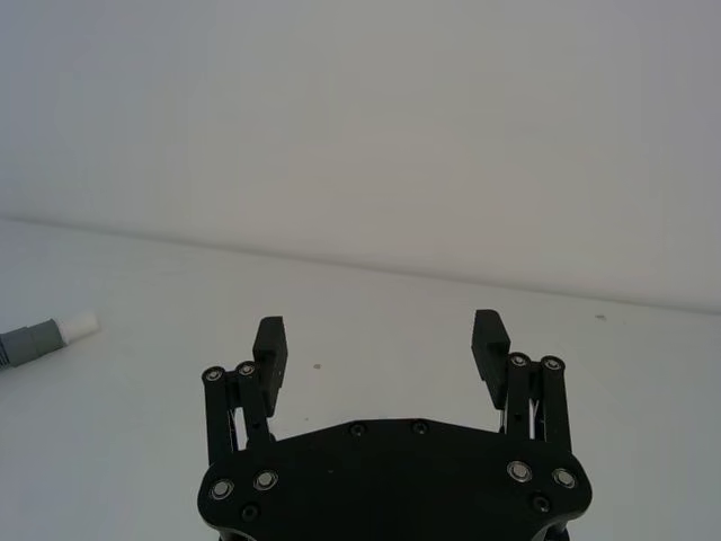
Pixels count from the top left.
Q1. Pixel [681, 353] — depth?
A: 121.1 cm B: 66.6 cm C: 36.6 cm
A1. C

Q2. Pixel [144, 24] farther than pixel [7, 411] by?
A: 10.4 cm B: 18.9 cm
A2. A

Q3. Which lies at the greater depth: pixel [126, 516] or pixel [61, 50]?
A: pixel [126, 516] B: pixel [61, 50]
A3. B

Q4. Quick one: depth of pixel [508, 253]?
A: 43.5 cm B: 94.5 cm
A4. A

Q5. Range to pixel [296, 329]?
A: 9.9 cm B: 38.3 cm C: 19.5 cm
A5. B

Q6. Distance, pixel [126, 516] to pixel [508, 253]?
A: 12.1 cm B: 17.6 cm C: 25.4 cm D: 36.9 cm
A6. D

